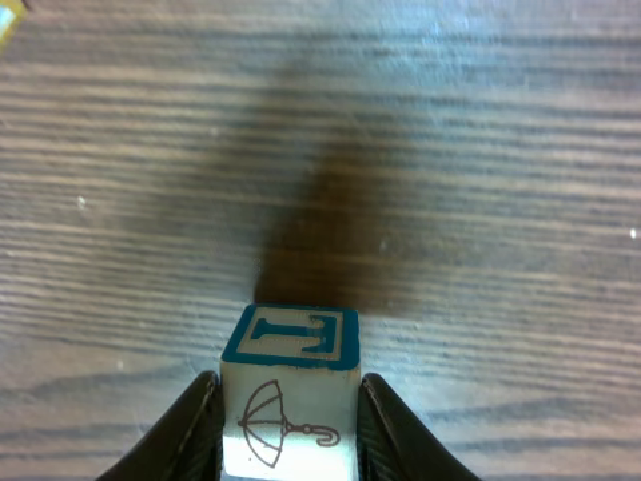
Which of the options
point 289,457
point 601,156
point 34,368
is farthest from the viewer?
point 34,368

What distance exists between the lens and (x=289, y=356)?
0.09 meters

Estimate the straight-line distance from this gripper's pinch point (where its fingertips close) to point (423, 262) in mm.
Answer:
49

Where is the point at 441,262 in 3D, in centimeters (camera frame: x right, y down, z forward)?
(3.1, 0.6, 11.5)

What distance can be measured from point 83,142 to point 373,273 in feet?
0.28

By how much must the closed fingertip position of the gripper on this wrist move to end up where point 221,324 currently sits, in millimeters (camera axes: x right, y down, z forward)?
(-22, -11, 27)

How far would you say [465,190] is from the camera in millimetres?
110

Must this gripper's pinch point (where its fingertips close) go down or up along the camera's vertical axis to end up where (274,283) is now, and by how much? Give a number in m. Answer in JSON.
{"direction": "up", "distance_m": 0.023}

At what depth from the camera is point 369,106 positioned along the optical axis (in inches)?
4.20

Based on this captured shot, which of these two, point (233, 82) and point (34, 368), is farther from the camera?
point (34, 368)

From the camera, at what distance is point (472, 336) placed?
11.9cm

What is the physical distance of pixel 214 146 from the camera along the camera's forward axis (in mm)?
111

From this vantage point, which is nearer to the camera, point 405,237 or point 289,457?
point 289,457

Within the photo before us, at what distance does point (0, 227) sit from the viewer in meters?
0.12

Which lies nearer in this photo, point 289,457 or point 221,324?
point 289,457

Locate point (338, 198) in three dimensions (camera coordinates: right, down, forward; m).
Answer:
(0.004, -0.011, 0.112)

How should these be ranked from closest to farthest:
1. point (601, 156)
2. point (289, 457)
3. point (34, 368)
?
point (289, 457), point (601, 156), point (34, 368)

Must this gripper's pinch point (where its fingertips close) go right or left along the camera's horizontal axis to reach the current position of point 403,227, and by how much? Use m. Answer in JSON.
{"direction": "right", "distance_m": 0.028}

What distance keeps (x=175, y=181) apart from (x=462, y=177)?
0.07 m

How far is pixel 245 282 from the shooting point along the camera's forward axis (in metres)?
0.12

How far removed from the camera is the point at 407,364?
4.80 inches

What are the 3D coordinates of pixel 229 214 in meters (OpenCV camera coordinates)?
(-0.025, -0.007, 0.115)

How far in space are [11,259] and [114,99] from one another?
0.191 feet

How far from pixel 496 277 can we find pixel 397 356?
34 millimetres

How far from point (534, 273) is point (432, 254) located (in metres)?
0.03

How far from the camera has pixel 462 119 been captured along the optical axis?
4.18 inches

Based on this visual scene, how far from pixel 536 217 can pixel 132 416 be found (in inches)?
5.07
